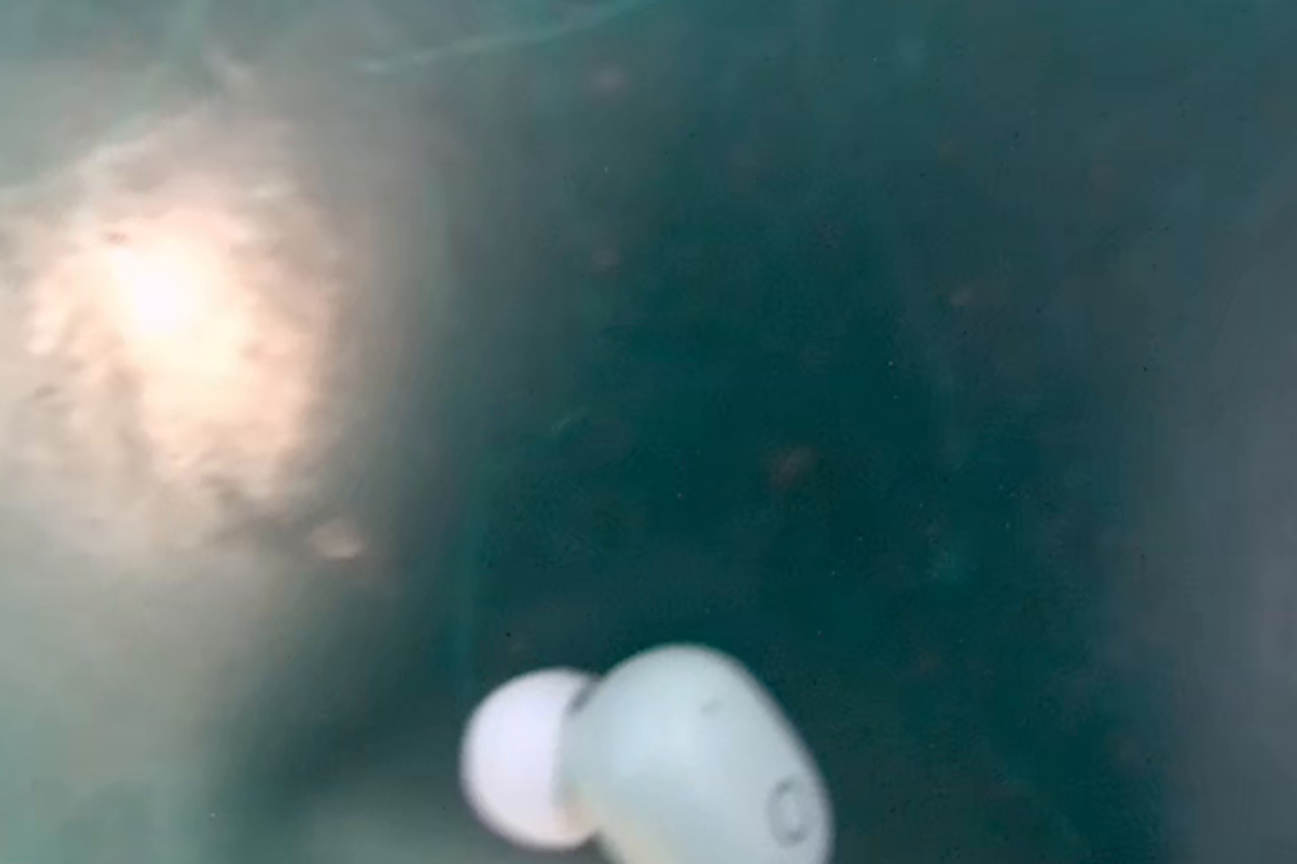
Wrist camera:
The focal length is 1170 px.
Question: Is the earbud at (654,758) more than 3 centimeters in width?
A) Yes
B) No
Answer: B

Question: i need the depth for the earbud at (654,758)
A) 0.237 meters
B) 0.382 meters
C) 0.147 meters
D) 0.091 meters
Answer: D

